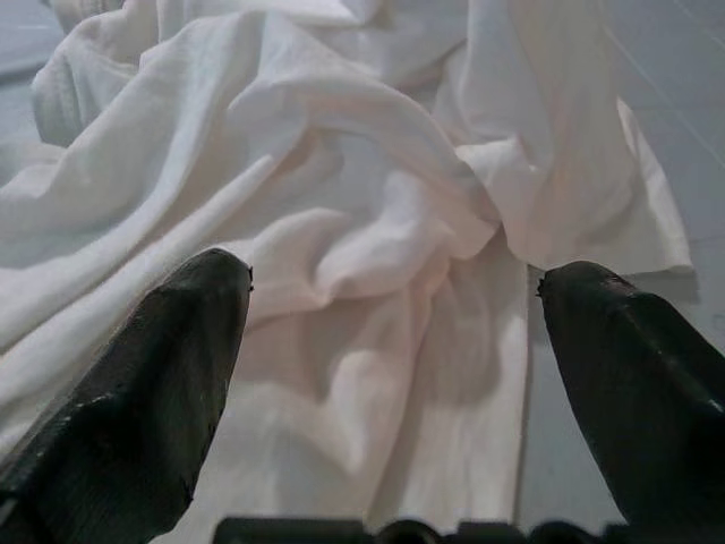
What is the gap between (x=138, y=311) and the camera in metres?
0.072

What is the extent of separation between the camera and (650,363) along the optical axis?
6.7 centimetres

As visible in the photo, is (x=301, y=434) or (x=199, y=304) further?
(x=301, y=434)

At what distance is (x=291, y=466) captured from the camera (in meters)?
0.136

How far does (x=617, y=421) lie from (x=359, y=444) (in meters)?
0.088

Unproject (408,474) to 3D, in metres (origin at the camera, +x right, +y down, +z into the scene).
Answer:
(0.015, 0.067, 0.149)

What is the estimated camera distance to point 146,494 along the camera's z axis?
0.213 ft

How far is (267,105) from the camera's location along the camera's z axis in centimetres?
15.9

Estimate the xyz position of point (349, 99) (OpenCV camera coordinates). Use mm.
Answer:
(-4, -59, 163)

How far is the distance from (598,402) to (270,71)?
5.51 inches

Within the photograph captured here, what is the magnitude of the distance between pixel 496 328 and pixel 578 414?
88 mm

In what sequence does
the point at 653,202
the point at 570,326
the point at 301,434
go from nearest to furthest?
the point at 570,326 → the point at 301,434 → the point at 653,202

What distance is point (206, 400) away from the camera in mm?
79

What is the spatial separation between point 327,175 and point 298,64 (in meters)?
0.040

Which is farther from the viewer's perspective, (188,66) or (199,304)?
(188,66)

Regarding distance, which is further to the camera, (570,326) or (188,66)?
(188,66)

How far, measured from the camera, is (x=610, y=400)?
0.076 metres

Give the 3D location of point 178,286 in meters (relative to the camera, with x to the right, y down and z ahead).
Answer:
(-0.031, 0.003, 0.078)

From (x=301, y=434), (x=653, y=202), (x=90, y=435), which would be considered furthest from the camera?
(x=653, y=202)

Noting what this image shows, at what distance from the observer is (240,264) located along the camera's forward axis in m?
0.097

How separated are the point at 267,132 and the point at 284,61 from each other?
25 mm

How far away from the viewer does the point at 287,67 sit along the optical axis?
6.23 inches

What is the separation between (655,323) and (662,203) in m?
0.182
